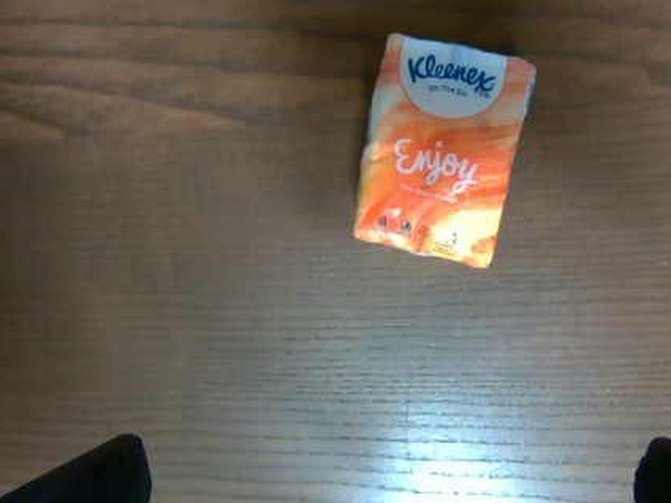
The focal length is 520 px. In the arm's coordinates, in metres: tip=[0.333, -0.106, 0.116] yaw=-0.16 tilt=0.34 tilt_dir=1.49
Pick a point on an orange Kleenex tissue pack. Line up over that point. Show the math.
Orange Kleenex tissue pack: at (443, 151)
Where the gripper would land: (395, 330)
Offset right in the image: about 0.016 m
Offset up in the image: about 0.070 m
Image right, in the arm's axes = (cos(yaw), sin(yaw)) = (cos(-0.16), sin(-0.16)) = (0.987, -0.159)
Image up, in the arm's axes = (-sin(yaw), cos(yaw)) = (0.159, 0.987)
Move = offset right * image right + offset up * image up = 0.016 * (0.987, -0.159) + 0.070 * (0.159, 0.987) = (0.027, 0.067) m
New position = tip + move = (0.333, -0.106) + (0.027, 0.067) = (0.360, -0.039) m
Distance to move = sqrt(0.027^2 + 0.067^2) = 0.072 m
Lined up before moving (within 0.02 m)? 0.072 >= 0.02, so no
